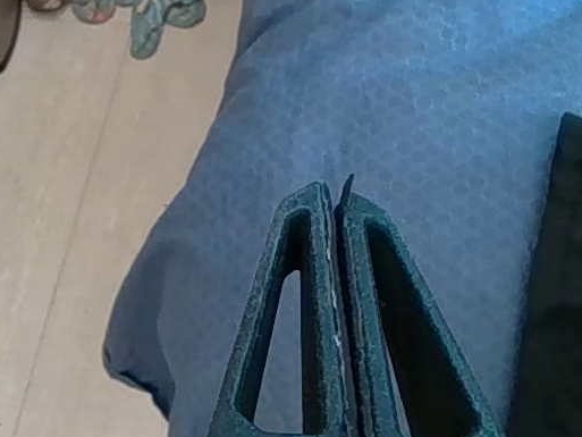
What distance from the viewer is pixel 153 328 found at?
38.4 centimetres

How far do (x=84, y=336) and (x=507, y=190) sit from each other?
738mm

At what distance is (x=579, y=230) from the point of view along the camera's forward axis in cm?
31.1

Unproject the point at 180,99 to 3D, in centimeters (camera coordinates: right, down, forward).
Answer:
(-17.2, -18.5, 114.5)

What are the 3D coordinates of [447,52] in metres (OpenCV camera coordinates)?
(0.073, -0.077, 0.347)

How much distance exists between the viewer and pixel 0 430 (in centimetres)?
88.6

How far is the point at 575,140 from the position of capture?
1.036 feet

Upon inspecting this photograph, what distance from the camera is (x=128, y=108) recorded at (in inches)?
44.67

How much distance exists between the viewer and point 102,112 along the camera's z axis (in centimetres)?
113.2

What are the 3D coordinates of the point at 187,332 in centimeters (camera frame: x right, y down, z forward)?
(-5.2, 5.7, 36.6)

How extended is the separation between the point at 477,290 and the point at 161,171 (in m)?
0.801

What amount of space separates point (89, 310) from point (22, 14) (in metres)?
0.578

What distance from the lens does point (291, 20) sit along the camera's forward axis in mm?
362

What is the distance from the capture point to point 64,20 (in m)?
1.237

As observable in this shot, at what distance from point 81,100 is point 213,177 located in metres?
0.843

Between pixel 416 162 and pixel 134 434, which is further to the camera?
pixel 134 434

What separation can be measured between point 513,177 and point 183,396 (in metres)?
0.193

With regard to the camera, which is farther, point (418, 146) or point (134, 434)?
point (134, 434)

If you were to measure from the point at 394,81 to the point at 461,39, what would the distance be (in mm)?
38

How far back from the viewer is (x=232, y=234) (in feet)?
1.165
